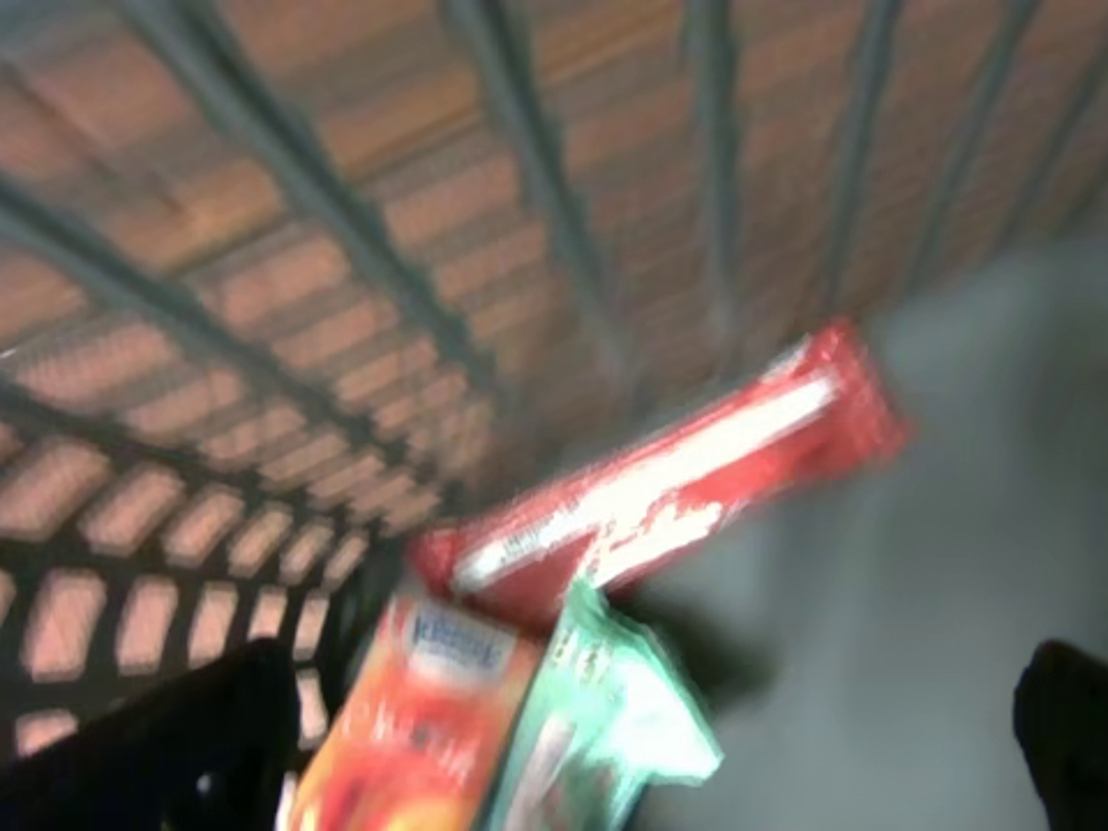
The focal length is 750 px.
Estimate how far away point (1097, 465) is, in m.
0.273
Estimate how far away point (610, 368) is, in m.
0.229
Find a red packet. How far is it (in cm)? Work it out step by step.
Pixel: (809, 425)
Edges: (461, 596), (879, 381)
Span in pixels = √((879 − 461)² + (596 − 381)²) = 470 px
True span ≈ 17.4 cm
Depth = focal length × true span ÷ span in pixels = 750 × 17.4 ÷ 470 = 27.8 cm
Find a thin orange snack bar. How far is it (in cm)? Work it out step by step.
Pixel: (398, 776)
Edges: (344, 708), (494, 768)
Span in pixels = √((494 − 344)² + (768 − 708)²) = 162 px
True span ≈ 5.0 cm
Depth = focal length × true span ÷ span in pixels = 750 × 5.0 ÷ 162 = 23.1 cm
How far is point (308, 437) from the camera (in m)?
0.195
